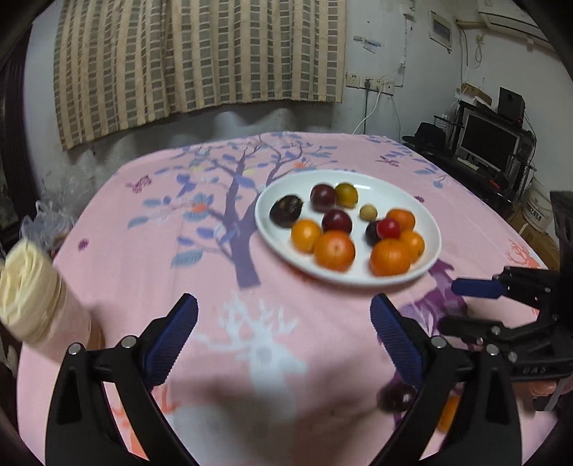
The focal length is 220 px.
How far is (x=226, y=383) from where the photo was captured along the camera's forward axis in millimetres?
145

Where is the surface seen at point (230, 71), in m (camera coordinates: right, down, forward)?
(-0.231, -0.719, 0.751)

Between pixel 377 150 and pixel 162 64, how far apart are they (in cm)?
83.4

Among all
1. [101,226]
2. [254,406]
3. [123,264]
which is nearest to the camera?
[254,406]

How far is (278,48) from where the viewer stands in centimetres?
73.4

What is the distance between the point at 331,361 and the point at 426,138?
1.32m

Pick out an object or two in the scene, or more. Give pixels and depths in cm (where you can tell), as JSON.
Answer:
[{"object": "red tomato", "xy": [389, 228], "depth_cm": 22.3}, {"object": "white oval plate", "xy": [427, 222], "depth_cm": 27.5}, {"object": "dark wrinkled fruit", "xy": [285, 213], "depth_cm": 28.4}, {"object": "lidded cream cup", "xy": [31, 298]}]

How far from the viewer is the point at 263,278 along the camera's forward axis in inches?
9.08

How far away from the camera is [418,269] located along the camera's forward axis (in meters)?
0.20

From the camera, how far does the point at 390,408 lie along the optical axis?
11.5cm

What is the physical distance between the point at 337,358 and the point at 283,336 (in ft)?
0.17

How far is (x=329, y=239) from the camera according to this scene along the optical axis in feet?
0.73

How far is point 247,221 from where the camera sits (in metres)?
0.30

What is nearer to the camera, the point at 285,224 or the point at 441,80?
the point at 285,224

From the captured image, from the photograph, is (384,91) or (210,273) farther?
(384,91)

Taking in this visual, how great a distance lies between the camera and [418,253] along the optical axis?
0.22 m

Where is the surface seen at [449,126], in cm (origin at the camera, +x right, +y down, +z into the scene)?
(110.0, -72.8, 101.9)

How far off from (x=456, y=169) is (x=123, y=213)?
1326mm
